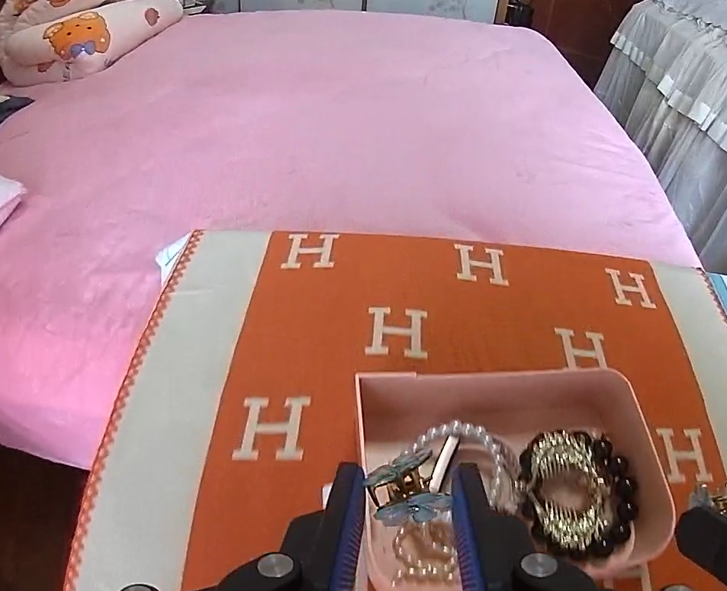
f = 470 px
Operator: Let me know how far beyond the beads at (619, 487) the surface at (602, 95) sits along the viewing direction. A rough figure will do. Reply in plain English.
Robot: The depth gap between the beads at (619, 487) and the farther surface at (602, 95) is 1706 mm.
Operator: So how far away from us is the pink tray at (638, 419) in this picture? A rough figure will do. Reply in plain English.
Robot: The scene depth at the pink tray at (638, 419) is 245 mm.
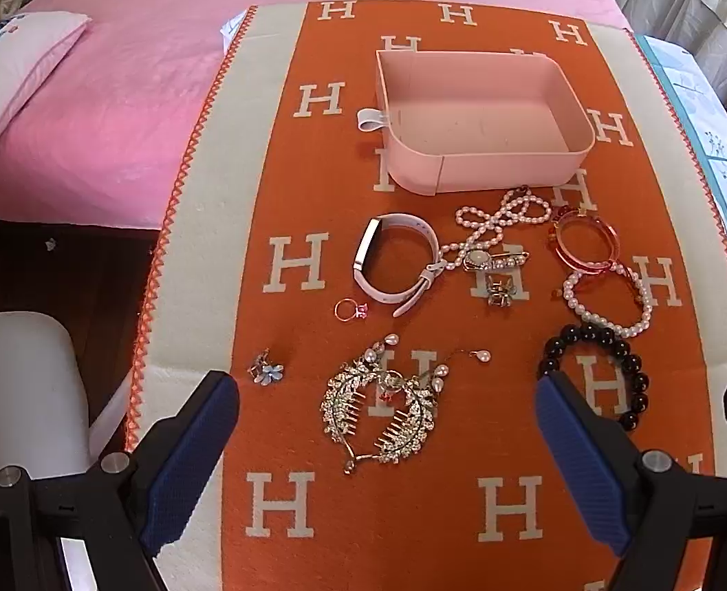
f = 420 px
Operator: Let me know how far beyond the empty pink tray at (407, 159) the surface at (426, 99) sits along the viewing direction. A rough figure will do. Reply in plain English.
Robot: The depth gap between the empty pink tray at (407, 159) and the farther surface at (426, 99) is 68 mm.
Operator: So how far away from us is the surface at (327, 219) in this picture? A rough figure will do. Reply in plain English.
Robot: The scene depth at the surface at (327, 219) is 320 mm.
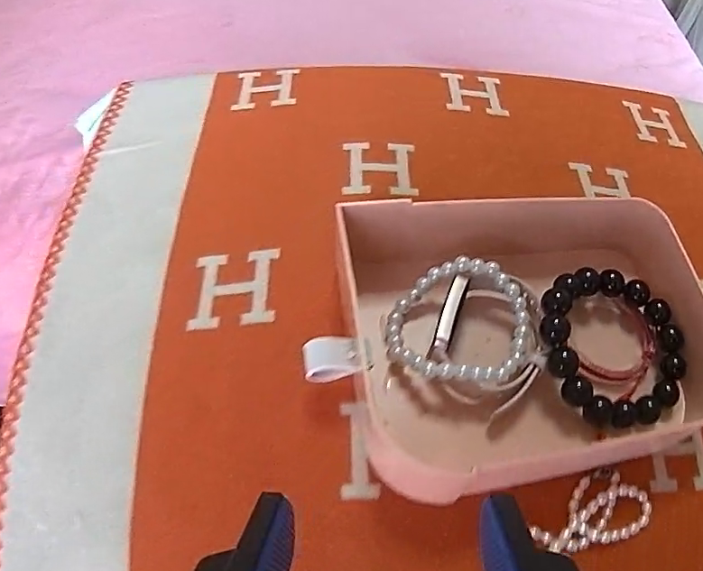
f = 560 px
Operator: So how far away from us is the surface at (32, 194) in this picture? A rough figure will do. Reply in plain English.
Robot: The scene depth at the surface at (32, 194) is 502 mm.
